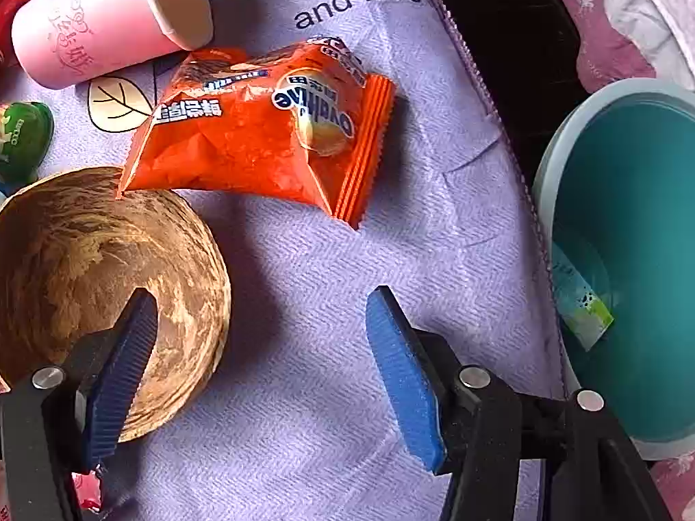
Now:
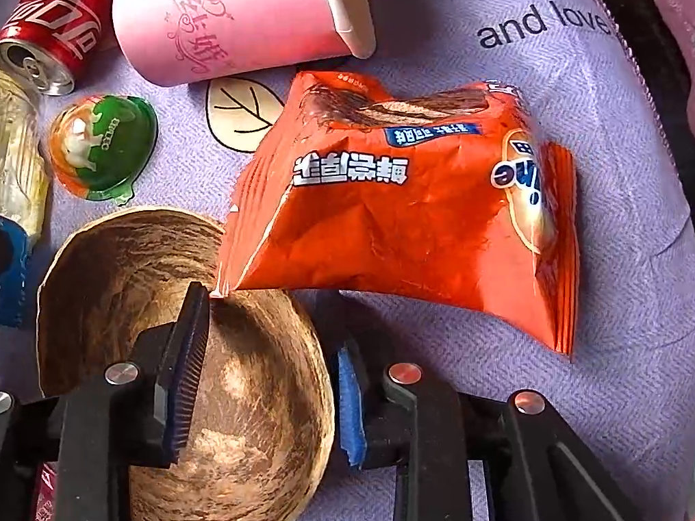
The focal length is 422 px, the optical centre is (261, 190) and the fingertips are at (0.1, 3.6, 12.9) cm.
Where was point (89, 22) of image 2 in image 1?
out of view
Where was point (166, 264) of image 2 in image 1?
[77, 222]
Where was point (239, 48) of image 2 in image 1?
[101, 54]
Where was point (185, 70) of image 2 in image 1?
[67, 75]
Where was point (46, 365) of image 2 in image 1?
out of view
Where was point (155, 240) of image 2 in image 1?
[70, 202]
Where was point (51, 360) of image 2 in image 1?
out of view
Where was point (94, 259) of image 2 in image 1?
[18, 224]
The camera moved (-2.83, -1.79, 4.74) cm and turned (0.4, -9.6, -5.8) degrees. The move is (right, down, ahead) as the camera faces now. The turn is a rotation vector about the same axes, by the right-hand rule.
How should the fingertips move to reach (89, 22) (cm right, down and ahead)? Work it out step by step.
In image 1: out of view, so can't triangulate
Depth by eye ≈ 20.4 cm
Right of the camera ≈ -9.4 cm
Down from the camera ≈ -9.2 cm
Offset = (right, down, depth) - fingertips = (-9.4, -9.2, 20.4) - (0.1, 3.6, 12.9) = (-9.5, -12.8, 7.5) cm
Would the fingertips close on that exact spot? no
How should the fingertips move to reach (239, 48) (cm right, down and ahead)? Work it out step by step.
In image 1: (101, 54)
Lens distortion: too large to triangulate
Depth by eye ≈ 13.4 cm
Right of the camera ≈ -0.7 cm
Down from the camera ≈ -4.7 cm
Offset = (right, down, depth) - fingertips = (-0.7, -4.7, 13.4) - (0.1, 3.6, 12.9) = (-0.8, -8.3, 0.5) cm
Would the fingertips close on that exact spot? no
